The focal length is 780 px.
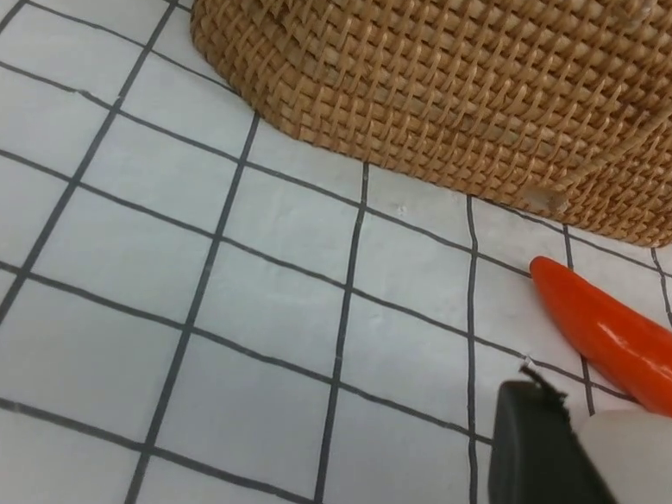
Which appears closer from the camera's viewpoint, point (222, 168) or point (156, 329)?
point (156, 329)

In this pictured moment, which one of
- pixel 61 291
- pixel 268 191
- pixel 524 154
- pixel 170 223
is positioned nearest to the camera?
pixel 61 291

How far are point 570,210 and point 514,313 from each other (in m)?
0.07

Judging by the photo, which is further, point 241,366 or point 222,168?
point 222,168

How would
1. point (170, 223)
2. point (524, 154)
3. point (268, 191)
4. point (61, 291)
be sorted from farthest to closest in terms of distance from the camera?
point (524, 154), point (268, 191), point (170, 223), point (61, 291)

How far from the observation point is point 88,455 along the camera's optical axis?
0.631 ft

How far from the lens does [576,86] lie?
0.29 metres

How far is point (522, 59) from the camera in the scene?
28.2cm

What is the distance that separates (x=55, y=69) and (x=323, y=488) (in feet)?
0.56

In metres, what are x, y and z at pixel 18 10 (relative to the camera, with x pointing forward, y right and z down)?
(0.286, -0.118, -0.089)

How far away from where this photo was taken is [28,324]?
0.681 feet

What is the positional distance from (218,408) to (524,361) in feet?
0.40

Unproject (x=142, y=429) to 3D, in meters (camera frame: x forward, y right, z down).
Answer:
(0.203, -0.050, 0.046)

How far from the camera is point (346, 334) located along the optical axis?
25.4 cm

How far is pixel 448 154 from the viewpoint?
1.033 ft

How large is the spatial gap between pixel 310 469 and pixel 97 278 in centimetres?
8.2

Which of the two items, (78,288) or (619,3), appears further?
(619,3)

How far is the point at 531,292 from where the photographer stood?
309mm

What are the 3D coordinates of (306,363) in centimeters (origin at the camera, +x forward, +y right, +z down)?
(24.0, -0.9, 3.4)

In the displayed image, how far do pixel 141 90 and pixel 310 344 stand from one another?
0.386 ft

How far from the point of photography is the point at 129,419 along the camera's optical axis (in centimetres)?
20.3

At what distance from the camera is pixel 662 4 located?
0.875 ft

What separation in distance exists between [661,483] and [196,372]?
6.41 inches
